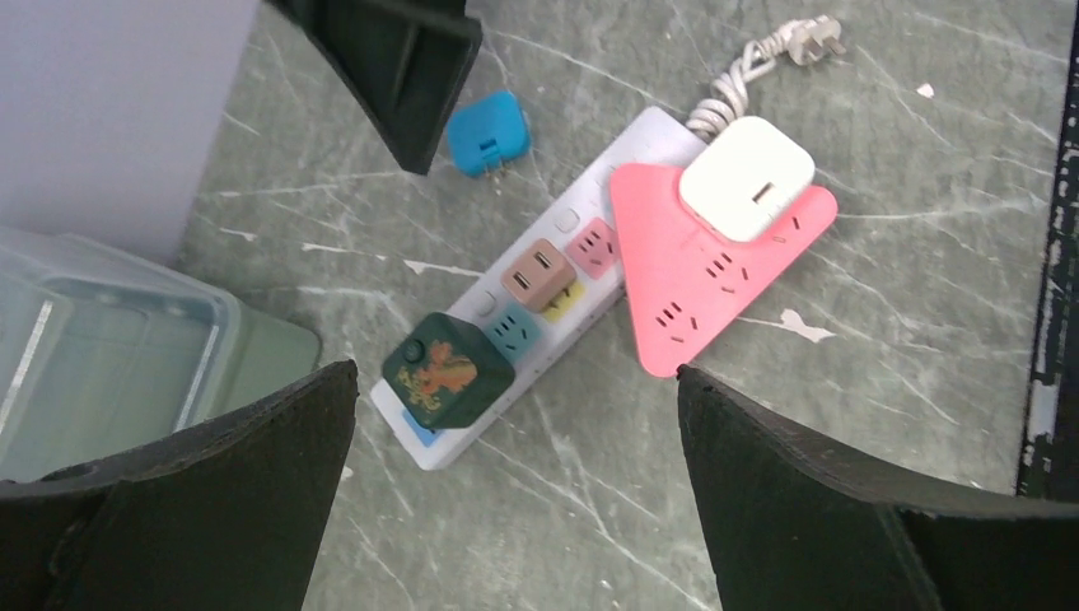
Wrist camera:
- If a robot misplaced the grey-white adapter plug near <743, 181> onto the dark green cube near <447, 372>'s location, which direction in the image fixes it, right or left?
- Right.
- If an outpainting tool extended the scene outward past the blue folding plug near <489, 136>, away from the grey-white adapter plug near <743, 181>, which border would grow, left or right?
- Left.
